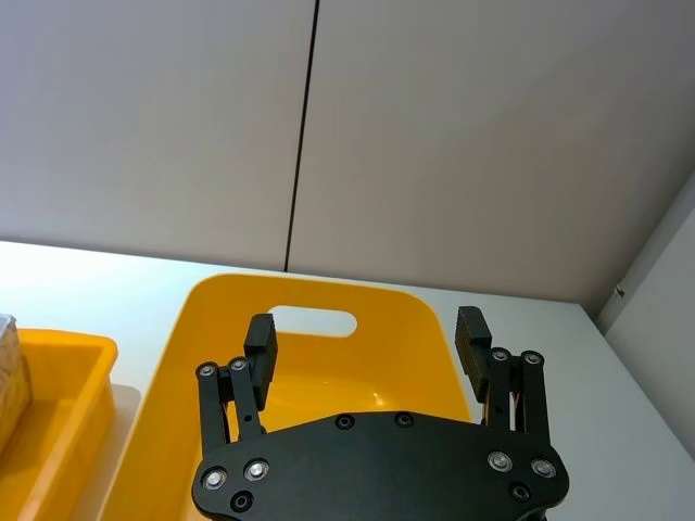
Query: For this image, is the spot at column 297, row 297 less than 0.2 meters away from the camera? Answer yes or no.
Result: no
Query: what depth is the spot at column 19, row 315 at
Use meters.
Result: 0.40 meters
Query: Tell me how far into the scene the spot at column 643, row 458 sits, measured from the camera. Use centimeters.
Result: 44 centimeters
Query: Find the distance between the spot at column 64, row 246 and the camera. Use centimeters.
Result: 51 centimeters
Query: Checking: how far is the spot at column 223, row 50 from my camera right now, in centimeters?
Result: 38 centimeters
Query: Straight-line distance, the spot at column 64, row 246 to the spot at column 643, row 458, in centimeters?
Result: 69 centimeters
